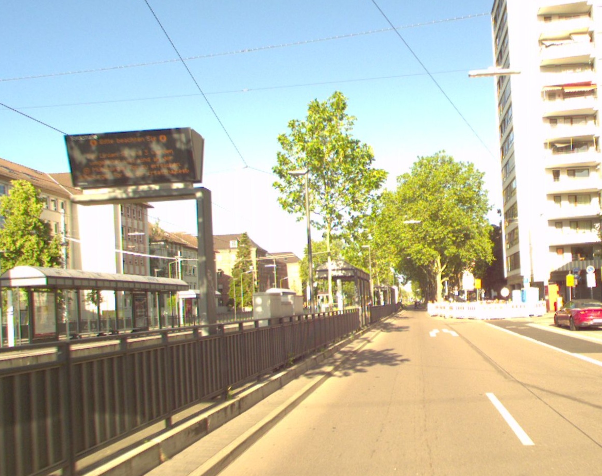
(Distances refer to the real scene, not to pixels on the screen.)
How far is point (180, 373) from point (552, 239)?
50.2 m

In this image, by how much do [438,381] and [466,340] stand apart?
9184 millimetres

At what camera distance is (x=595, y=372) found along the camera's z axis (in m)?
8.75

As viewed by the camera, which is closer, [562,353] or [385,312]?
[562,353]

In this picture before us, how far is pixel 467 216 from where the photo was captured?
2353 inches

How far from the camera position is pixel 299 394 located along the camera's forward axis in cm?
775

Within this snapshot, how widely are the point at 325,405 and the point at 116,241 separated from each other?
71400 millimetres

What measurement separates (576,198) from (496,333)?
37047 millimetres

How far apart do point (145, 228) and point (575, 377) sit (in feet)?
258

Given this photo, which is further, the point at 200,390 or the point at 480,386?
the point at 480,386

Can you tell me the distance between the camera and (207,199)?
705 cm

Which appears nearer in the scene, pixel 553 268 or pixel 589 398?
pixel 589 398

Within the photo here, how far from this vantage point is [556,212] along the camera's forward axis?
47862 mm

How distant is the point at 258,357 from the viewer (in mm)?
7894

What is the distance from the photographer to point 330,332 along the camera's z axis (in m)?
14.2

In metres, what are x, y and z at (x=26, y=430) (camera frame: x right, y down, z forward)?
(-1.70, 1.23, 3.52)

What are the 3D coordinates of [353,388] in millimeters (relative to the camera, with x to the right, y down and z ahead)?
(945, 2603, 8583)

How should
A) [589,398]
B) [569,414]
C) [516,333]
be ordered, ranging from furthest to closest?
[516,333]
[589,398]
[569,414]

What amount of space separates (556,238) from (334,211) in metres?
40.7

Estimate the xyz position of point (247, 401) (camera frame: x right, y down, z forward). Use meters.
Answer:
(-0.68, 2.20, 6.91)

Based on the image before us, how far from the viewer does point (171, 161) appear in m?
7.15

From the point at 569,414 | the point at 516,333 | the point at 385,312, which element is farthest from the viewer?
the point at 385,312

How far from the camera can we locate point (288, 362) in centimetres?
962
